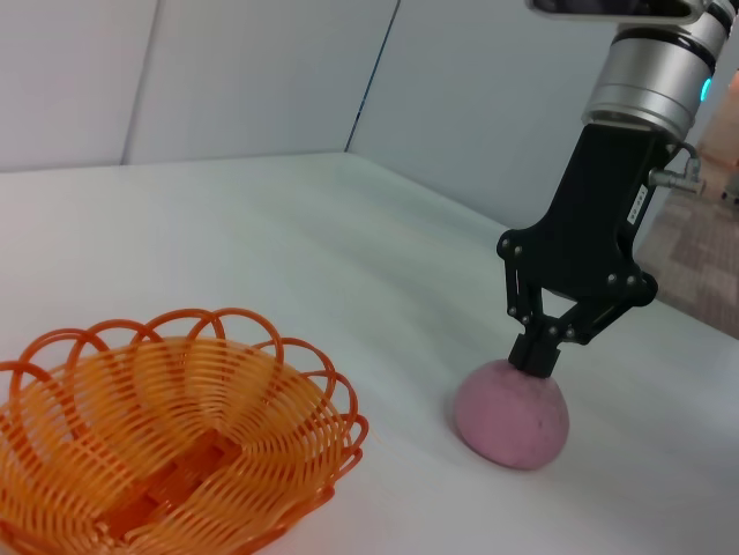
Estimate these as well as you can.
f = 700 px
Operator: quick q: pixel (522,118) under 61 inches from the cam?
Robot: Yes.
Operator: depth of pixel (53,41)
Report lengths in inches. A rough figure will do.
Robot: 19 inches.
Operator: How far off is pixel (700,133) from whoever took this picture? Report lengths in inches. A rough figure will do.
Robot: 30 inches.
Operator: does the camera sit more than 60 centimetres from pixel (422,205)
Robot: Yes.
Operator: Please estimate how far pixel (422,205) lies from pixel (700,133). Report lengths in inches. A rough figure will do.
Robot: 12 inches.
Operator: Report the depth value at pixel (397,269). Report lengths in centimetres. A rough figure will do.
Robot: 60 centimetres.
